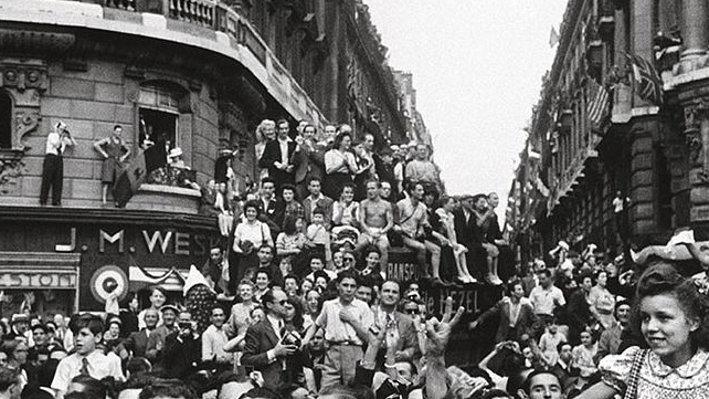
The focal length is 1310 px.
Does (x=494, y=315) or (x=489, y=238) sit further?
(x=489, y=238)

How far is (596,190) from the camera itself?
48909 millimetres

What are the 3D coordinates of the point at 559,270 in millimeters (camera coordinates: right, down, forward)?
(3271, 1130, 20943)

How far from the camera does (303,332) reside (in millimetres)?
14334

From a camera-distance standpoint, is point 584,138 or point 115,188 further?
point 584,138

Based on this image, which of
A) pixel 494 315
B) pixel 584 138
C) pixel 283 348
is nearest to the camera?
pixel 283 348

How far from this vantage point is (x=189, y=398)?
24.4ft

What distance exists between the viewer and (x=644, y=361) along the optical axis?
6.57 metres

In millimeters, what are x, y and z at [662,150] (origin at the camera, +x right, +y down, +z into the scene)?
(8427, -1329, 36044)

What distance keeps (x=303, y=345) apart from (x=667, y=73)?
2086 centimetres

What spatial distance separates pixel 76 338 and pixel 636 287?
34.9ft

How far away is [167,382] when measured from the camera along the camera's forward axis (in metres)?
7.57

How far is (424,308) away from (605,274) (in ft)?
12.0

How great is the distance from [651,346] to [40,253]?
61.6 ft

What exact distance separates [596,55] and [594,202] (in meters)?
5.67

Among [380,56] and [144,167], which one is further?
[380,56]

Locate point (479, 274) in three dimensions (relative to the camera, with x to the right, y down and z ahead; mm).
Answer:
(2030, 1217, 21223)

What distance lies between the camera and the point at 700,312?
6.40m

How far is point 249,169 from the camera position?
3131 cm

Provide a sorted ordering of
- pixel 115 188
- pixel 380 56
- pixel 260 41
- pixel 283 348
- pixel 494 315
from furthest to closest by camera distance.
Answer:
pixel 380 56, pixel 260 41, pixel 115 188, pixel 494 315, pixel 283 348

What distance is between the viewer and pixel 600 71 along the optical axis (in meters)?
49.3

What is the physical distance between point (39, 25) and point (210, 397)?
16.2 m

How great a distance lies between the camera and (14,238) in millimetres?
23607
